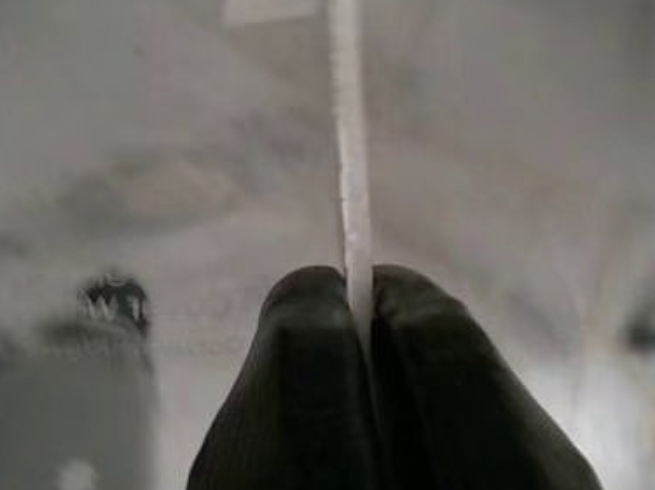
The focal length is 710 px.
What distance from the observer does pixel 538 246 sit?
2.602ft

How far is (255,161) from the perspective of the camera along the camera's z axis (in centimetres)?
67.3

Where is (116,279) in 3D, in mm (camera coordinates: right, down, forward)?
(-190, 31, 623)

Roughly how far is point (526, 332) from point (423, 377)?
28.83 inches

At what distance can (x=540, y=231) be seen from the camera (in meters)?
0.798

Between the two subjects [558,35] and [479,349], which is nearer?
[479,349]

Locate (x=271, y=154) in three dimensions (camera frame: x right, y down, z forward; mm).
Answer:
(-54, -87, 679)

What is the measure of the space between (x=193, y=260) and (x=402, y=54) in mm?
322

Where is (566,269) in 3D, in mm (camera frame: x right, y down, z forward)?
(254, 26, 798)

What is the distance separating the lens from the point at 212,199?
66.0 cm

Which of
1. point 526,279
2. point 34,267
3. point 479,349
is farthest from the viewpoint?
point 526,279

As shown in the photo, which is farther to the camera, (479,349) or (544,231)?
(544,231)

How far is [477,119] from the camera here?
0.800m

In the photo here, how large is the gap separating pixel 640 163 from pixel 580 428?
1.011 ft

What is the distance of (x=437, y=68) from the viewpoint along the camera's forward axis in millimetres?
789

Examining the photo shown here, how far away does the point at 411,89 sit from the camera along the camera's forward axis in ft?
2.539

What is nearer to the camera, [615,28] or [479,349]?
[479,349]

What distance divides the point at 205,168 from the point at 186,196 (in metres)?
0.032

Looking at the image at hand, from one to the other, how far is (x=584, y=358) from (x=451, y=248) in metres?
0.185

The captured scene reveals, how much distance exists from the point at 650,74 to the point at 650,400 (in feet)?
1.212

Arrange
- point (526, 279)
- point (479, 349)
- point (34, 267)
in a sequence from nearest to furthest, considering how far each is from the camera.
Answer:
1. point (479, 349)
2. point (34, 267)
3. point (526, 279)

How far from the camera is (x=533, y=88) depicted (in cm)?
82.5

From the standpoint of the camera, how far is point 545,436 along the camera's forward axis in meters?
0.068
